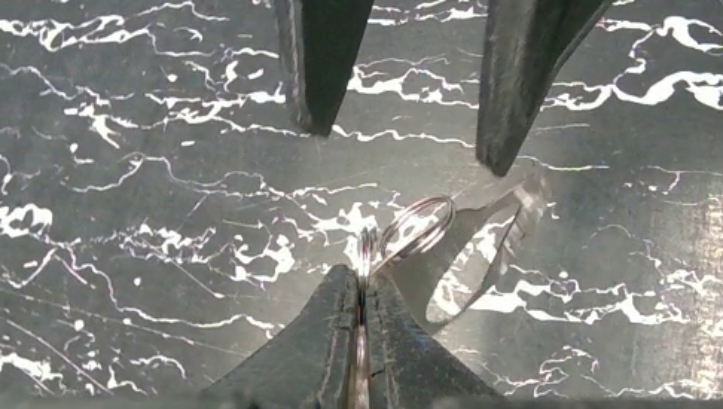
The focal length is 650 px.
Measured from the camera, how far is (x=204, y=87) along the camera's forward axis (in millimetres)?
474

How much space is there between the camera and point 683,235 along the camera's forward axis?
35.8 cm

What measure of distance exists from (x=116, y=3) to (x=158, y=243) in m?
0.22

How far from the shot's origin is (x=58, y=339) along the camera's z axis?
1.415 feet

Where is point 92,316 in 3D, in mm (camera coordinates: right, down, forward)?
(-179, 75, 431)

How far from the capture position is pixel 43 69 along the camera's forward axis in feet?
1.70

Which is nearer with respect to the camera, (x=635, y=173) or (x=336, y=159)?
(x=635, y=173)

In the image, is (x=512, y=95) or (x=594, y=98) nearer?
(x=512, y=95)

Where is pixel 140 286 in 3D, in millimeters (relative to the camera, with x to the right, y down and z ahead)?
(-147, 55, 430)

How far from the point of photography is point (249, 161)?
0.44 metres

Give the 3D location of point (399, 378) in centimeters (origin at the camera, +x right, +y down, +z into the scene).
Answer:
(0.5, 2.2, 8.3)

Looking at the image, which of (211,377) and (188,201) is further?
(188,201)

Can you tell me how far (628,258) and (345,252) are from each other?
16.6cm

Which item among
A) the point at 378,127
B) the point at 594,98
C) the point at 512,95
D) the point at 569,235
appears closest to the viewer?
the point at 512,95

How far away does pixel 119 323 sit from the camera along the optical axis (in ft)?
1.39

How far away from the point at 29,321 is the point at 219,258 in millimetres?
144

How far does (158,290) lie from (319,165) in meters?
0.13

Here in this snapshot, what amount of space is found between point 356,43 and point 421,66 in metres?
0.28

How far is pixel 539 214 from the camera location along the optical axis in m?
0.38

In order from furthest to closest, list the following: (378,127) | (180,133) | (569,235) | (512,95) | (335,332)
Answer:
1. (180,133)
2. (378,127)
3. (569,235)
4. (512,95)
5. (335,332)

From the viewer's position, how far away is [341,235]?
408 mm

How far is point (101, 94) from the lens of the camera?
1.625 ft

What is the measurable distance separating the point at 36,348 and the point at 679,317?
1.318 ft
